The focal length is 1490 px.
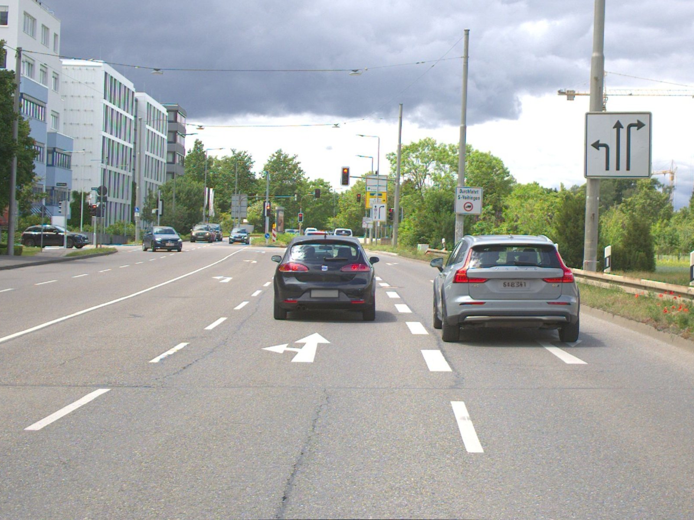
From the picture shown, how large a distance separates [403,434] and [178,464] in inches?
85.3

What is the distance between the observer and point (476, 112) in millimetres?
67825

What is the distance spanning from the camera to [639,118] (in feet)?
110

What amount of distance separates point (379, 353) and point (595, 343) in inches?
122

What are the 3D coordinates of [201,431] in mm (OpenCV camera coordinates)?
(-1095, 1288, 11224)

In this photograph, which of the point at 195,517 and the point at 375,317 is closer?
the point at 195,517

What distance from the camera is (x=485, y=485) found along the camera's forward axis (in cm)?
896

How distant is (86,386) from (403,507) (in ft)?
22.0

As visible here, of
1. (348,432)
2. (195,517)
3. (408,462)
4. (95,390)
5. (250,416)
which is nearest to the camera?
(195,517)

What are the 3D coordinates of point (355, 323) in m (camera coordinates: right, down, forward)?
(0.14, 1.05, 24.84)

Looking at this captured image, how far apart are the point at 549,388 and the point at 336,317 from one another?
11732 millimetres

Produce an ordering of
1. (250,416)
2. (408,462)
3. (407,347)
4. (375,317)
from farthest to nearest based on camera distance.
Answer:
(375,317)
(407,347)
(250,416)
(408,462)

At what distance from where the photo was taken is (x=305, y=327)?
2366cm

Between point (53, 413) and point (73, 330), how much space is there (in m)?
9.93

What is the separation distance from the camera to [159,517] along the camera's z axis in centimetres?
801

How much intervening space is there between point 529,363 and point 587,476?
8009 mm

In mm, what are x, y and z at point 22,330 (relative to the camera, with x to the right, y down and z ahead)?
(-4773, 1032, 21900)

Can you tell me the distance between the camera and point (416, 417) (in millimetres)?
12149

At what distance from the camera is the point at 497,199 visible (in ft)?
221

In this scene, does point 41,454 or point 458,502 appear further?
point 41,454

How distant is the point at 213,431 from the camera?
36.9 ft

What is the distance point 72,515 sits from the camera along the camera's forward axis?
25.9 ft
